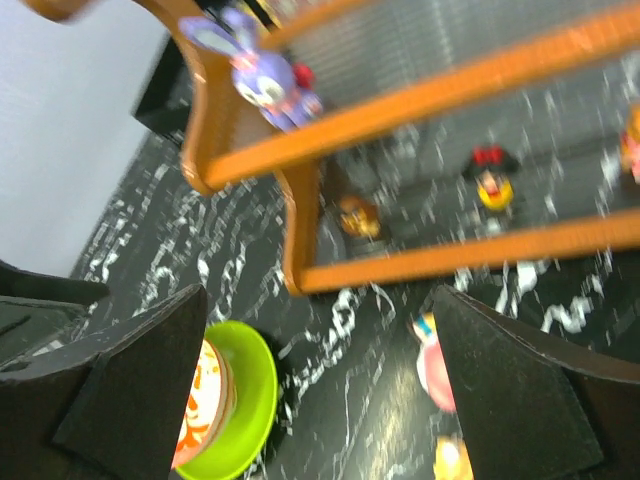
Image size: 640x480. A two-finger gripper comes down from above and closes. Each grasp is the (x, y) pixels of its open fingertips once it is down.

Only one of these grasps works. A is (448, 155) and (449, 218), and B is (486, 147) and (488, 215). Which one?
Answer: B

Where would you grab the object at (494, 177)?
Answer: [[474, 214], [508, 144]]

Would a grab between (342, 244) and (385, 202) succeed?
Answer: Yes

